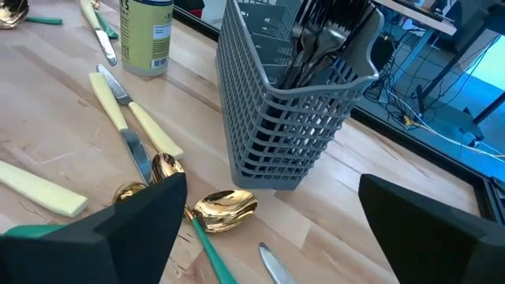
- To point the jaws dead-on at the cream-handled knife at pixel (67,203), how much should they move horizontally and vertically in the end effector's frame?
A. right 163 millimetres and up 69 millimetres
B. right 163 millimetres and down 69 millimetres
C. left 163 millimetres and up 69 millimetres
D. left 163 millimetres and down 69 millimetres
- D. left 163 millimetres and down 69 millimetres
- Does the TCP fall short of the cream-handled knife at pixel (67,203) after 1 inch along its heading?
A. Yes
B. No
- A. Yes
